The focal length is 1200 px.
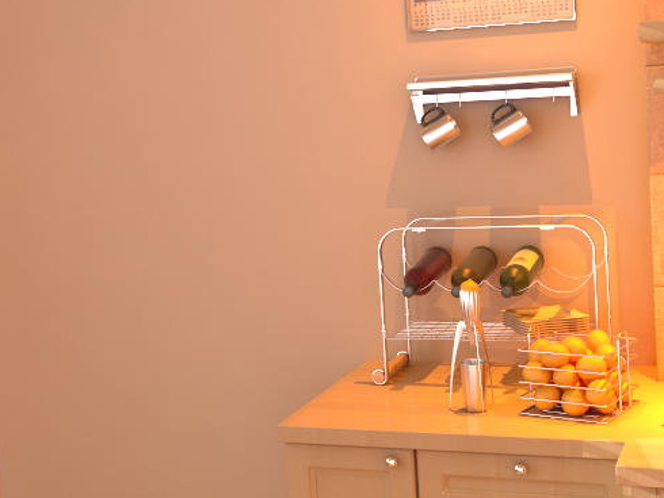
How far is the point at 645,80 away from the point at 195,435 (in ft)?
5.17

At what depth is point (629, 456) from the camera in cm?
226

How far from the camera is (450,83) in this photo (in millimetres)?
2925

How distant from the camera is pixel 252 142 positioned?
321cm

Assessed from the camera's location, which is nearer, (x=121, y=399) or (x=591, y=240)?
(x=591, y=240)

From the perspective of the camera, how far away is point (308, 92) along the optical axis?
10.3 feet

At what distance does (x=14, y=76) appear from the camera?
11.3 feet

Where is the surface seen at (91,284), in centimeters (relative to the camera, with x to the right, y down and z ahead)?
(-69, 10, 344)

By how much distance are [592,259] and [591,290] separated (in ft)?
0.96

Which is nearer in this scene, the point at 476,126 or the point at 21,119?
the point at 476,126

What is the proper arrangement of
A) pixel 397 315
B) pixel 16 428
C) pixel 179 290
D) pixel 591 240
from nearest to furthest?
pixel 591 240
pixel 397 315
pixel 179 290
pixel 16 428

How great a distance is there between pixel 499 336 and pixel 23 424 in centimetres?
148

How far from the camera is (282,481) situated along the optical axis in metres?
3.32

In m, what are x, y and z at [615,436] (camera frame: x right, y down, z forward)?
(0.56, 0.37, 2.38)

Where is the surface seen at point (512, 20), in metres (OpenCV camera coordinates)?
(0.44, -0.56, 2.92)

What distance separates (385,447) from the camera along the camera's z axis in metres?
2.53

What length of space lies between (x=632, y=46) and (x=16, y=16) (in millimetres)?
1720

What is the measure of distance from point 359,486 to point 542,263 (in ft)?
2.43

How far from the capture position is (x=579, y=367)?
98.7 inches

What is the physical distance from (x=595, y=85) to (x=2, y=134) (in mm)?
1705

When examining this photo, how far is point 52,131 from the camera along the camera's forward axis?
11.2 feet

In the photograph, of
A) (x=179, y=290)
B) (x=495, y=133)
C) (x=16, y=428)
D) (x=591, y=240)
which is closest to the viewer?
(x=591, y=240)

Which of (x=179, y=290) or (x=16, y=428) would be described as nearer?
(x=179, y=290)
